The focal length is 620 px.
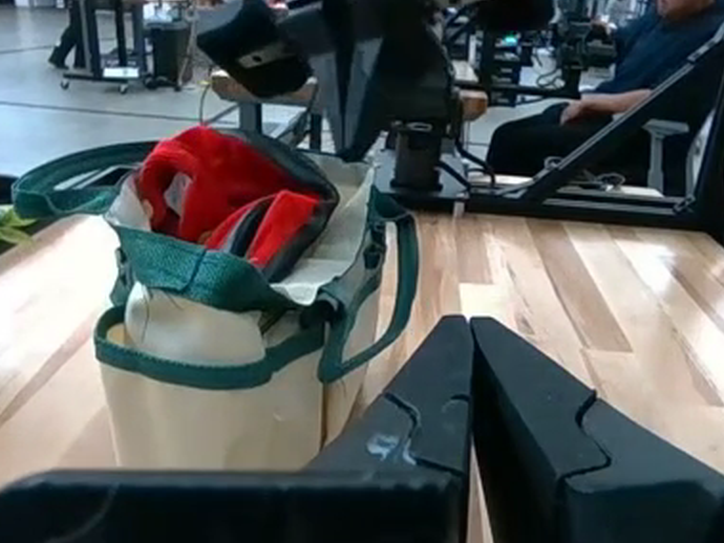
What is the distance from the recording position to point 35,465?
1.127 ft

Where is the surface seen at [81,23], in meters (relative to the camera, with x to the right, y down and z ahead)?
(-1.839, -1.634, 4.167)

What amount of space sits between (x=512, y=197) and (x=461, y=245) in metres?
0.138

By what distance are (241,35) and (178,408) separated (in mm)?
206

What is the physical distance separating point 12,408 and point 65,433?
0.147 feet

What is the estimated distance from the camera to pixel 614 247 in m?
0.674

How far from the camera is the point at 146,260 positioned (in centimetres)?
21.4

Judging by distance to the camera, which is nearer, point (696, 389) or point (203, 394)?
point (203, 394)

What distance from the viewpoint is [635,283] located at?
588 millimetres

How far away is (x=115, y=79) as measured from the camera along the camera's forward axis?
4.323 metres

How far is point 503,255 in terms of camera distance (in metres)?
0.642

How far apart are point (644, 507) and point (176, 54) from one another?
4.627 metres

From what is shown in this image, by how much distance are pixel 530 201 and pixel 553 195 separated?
0.130 feet

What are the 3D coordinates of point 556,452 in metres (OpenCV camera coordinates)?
(0.020, 0.018, 0.062)

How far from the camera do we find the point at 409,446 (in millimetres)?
64

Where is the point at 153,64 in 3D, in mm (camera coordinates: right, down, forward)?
(-1397, -1405, 4256)

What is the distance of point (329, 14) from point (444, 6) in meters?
0.058

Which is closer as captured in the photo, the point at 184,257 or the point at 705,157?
the point at 184,257

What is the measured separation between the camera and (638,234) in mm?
718

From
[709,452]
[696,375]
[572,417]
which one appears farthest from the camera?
[696,375]

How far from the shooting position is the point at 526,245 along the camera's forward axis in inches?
26.30

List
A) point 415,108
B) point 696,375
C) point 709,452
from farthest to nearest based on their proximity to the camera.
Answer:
1. point 696,375
2. point 709,452
3. point 415,108
